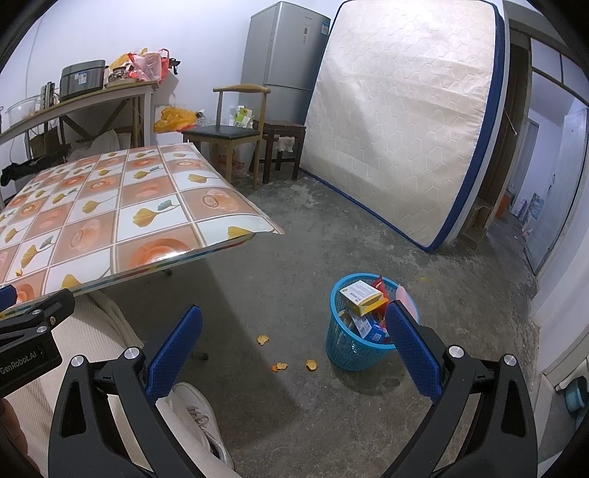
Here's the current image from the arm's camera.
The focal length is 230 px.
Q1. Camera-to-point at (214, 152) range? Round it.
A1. approximately 148 centimetres

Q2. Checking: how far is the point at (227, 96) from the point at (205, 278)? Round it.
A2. approximately 208 centimetres

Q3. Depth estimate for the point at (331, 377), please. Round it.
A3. approximately 56 centimetres

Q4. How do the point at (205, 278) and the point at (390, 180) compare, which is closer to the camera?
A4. the point at (205, 278)

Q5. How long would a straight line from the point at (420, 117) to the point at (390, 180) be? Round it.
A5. approximately 45 centimetres

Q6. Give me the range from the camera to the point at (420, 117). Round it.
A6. approximately 102 centimetres

